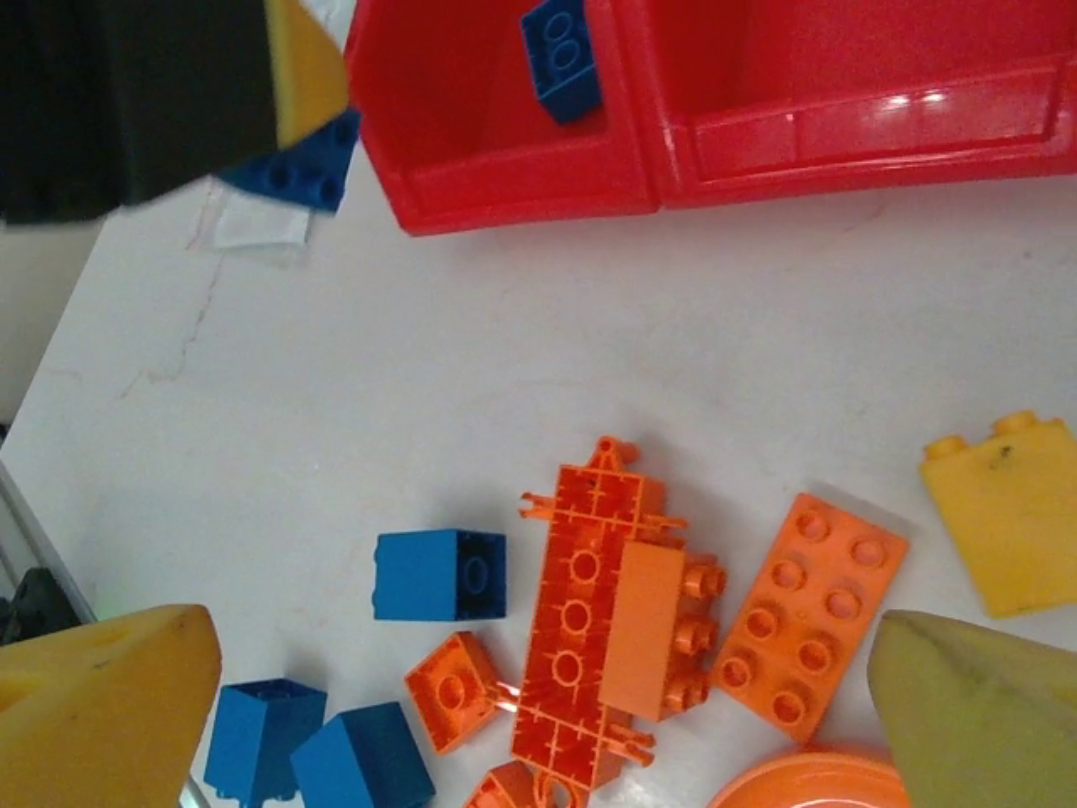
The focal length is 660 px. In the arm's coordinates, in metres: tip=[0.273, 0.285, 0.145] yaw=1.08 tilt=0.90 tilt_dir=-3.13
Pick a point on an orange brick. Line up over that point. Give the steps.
Orange brick: pixel (828, 571)
Going straight down, the gripper lands at: (752, 622)
Gap right in the picture ≈ 0.022 m
Gap up in the picture ≈ 0.015 m
Picture right, in the arm's axes = (cos(yaw), sin(yaw)) = (cos(1.08), sin(1.08)) = (0.471, 0.882)
Picture up, in the arm's axes = (-sin(yaw), cos(yaw)) = (-0.882, 0.471)
Move = gap right × picture right + gap up × picture up = 0.022 × (0.471, 0.882) + 0.015 × (-0.882, 0.471) = (-0.003, 0.026) m
Target = tip + move = (0.273, 0.285) + (-0.003, 0.026) = (0.270, 0.311) m
Distance to move = √((-0.003)² + 0.026²) = 0.026 m
Lined up before moving (within 0.02 m)? 0.026 ≥ 0.02, so no
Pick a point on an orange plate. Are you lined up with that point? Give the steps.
Orange plate: pixel (805, 778)
Going straight down, the gripper lands at: (752, 622)
Gap right in the picture ≈ 0.010 m
Gap up in the picture ≈ -0.039 m
Picture right, in the arm's axes = (cos(yaw), sin(yaw)) = (cos(1.08), sin(1.08)) = (0.471, 0.882)
Picture up, in the arm's axes = (-sin(yaw), cos(yaw)) = (-0.882, 0.471)
Move = gap right × picture right + gap up × picture up = 0.010 × (0.471, 0.882) + (-0.039) × (-0.882, 0.471) = (0.039, -0.010) m
Target = tip + move = (0.273, 0.285) + (0.039, -0.010) = (0.312, 0.275) m
Distance to move = √(0.039² + (-0.010)²) = 0.040 m
Lined up (within 0.02 m)? 0.040 ≥ 0.02, so no
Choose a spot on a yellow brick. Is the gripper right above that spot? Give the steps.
Yellow brick: pixel (1003, 492)
Going straight down, the gripper lands at: (752, 622)
Gap right in the picture ≈ 0.064 m
Gap up in the picture ≈ 0.031 m
Picture right, in the arm's axes = (cos(yaw), sin(yaw)) = (cos(1.08), sin(1.08)) = (0.471, 0.882)
Picture up, in the arm's axes = (-sin(yaw), cos(yaw)) = (-0.882, 0.471)
Move = gap right × picture right + gap up × picture up = 0.064 × (0.471, 0.882) + 0.031 × (-0.882, 0.471) = (0.003, 0.071) m
Target = tip + move = (0.273, 0.285) + (0.003, 0.071) = (0.276, 0.356) m
Distance to move = √(0.003² + 0.071²) = 0.071 m
Lined up (within 0.02 m)? 0.071 ≥ 0.02, so no
